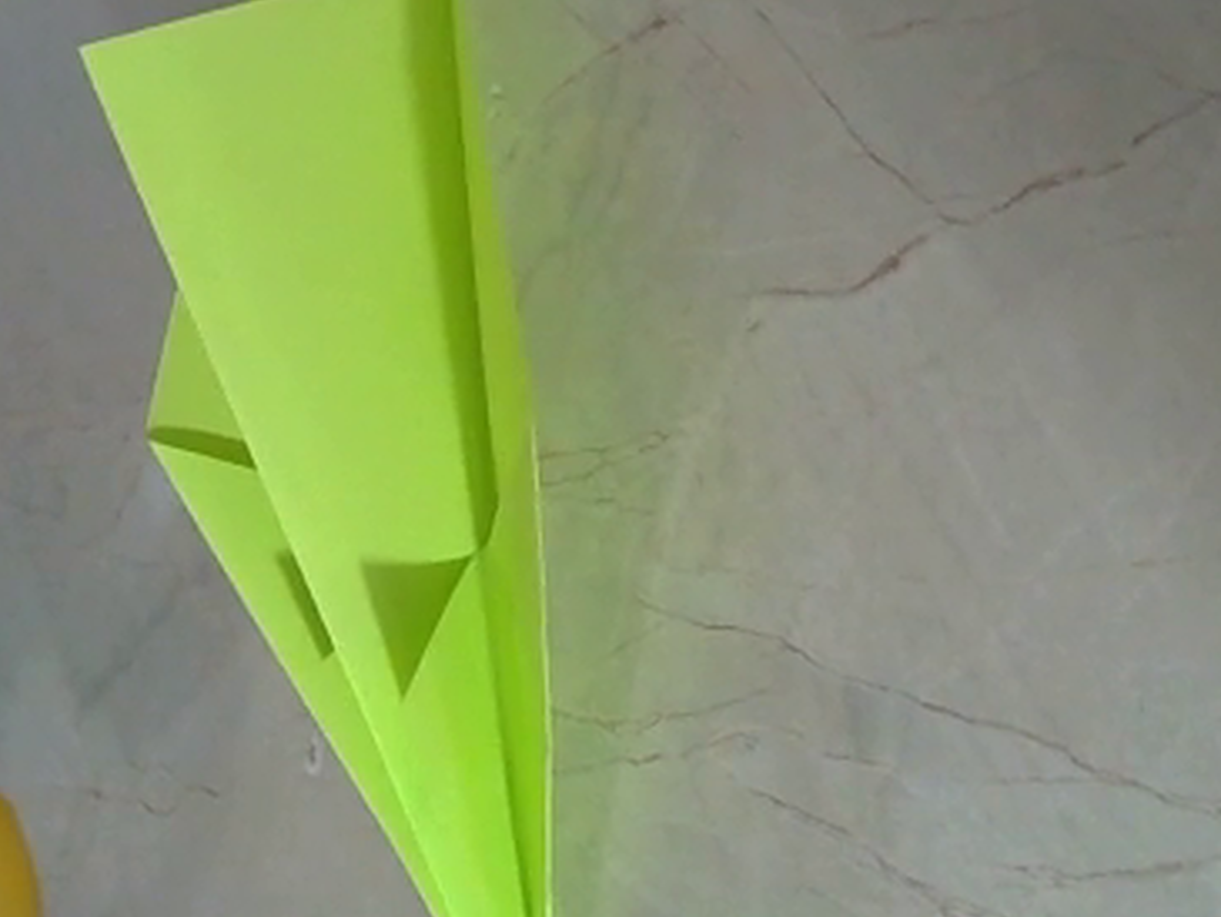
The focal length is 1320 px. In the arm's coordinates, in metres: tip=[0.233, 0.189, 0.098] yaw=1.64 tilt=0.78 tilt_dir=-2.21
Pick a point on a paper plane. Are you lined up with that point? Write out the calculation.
Paper plane: at (359, 496)
Spot straight below the gripper: (1106, 650)
Offset right in the image ~ -0.103 m
Offset up in the image ~ 0.017 m
Image right, in the arm's axes = (cos(yaw), sin(yaw)) = (cos(1.64), sin(1.64)) = (-0.069, 0.998)
Image up, in the arm's axes = (-sin(yaw), cos(yaw)) = (-0.998, -0.069)
Move = offset right * image right + offset up * image up = -0.103 * (-0.069, 0.998) + 0.017 * (-0.998, -0.069) = (-0.010, -0.104) m
Goal = tip + move = (0.233, 0.189) + (-0.010, -0.104) = (0.223, 0.085) m
Distance to move = sqrt((-0.010)**2 + (-0.104)**2) = 0.104 m
Lined up (within 0.02 m)? 0.104 >= 0.02, so no
